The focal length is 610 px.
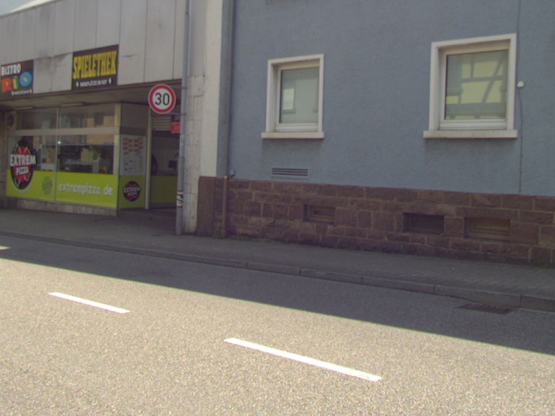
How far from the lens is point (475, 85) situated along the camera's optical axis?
9251mm

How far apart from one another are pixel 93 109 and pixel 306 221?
34.6ft

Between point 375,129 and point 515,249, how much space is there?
9.35 ft

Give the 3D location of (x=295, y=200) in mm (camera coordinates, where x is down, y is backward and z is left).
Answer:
(-138, -11080, -321)

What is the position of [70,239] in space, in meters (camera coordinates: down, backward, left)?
(0.63, -12.59, 4.28)

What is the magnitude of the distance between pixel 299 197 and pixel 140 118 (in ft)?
26.1

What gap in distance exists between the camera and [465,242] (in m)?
9.16

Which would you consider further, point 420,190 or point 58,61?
point 58,61

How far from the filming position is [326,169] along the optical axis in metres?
10.7

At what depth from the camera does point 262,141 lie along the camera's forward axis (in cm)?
1162

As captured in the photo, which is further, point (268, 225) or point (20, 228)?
point (20, 228)

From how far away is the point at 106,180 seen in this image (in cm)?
1720

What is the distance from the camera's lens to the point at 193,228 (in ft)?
41.8

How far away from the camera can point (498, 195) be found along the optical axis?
29.1 ft

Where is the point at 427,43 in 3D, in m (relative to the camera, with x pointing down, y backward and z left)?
(-2.53, -9.45, -2.38)

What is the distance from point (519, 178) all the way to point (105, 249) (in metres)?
7.39

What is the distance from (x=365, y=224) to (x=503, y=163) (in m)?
2.44

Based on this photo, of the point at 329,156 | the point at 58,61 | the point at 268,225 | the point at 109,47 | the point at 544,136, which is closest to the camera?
the point at 544,136

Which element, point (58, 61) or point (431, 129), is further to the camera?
point (58, 61)

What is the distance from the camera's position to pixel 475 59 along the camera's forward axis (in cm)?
924

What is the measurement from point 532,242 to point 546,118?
1686mm

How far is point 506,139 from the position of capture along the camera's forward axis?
8780mm

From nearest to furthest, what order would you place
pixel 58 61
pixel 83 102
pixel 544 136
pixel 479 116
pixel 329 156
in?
pixel 544 136
pixel 479 116
pixel 329 156
pixel 58 61
pixel 83 102
